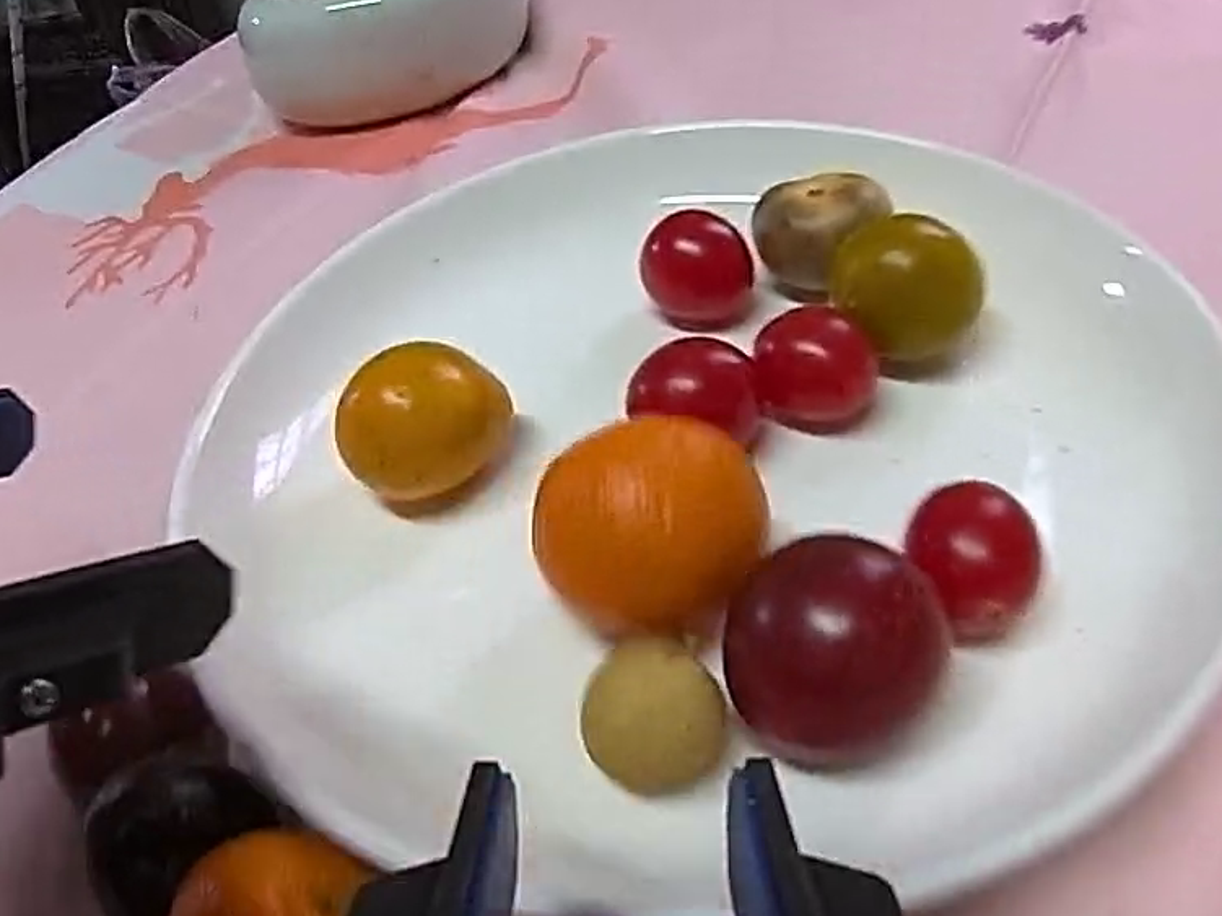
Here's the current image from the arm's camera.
Which way in the image should the small tan fruit at (654, 716) be dragged so it ends up nearer the pale lidded ceramic jar, left or right? -> left
Going straight to the pale lidded ceramic jar from the dark red plum, does the wrist move toward the image's left or right side? -> left
If a photographer sorted just the pale lidded ceramic jar and the small tan fruit at (654, 716) into near and far layers, would the pale lidded ceramic jar go in the foreground or the background? -> the background
Would it be accurate to say the pale lidded ceramic jar is farther from the camera than the small tan fruit at (654, 716)? -> yes
If the picture were mirrored horizontally, on which side of the small tan fruit at (654, 716) would the dark red plum show up, left or right? -> left
Photographed from the same distance, which would take up fewer pixels in the image, the small tan fruit at (654, 716) or the pale lidded ceramic jar? -> the small tan fruit
